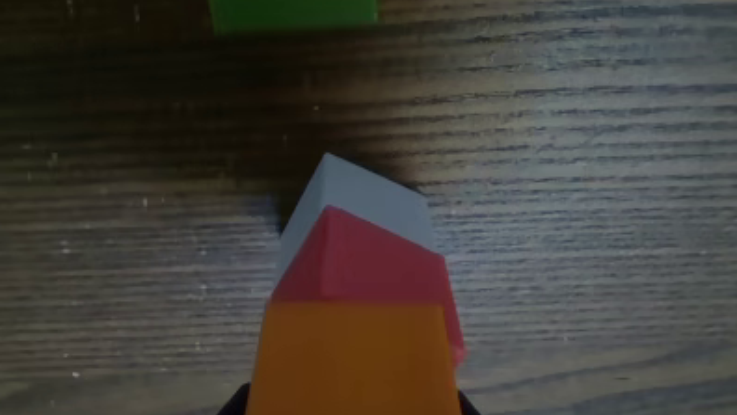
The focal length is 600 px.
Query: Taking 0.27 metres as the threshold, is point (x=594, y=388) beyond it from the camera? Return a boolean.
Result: False
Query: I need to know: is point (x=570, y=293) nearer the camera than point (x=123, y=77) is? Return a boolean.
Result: False
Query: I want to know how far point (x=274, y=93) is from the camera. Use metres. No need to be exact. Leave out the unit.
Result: 0.13
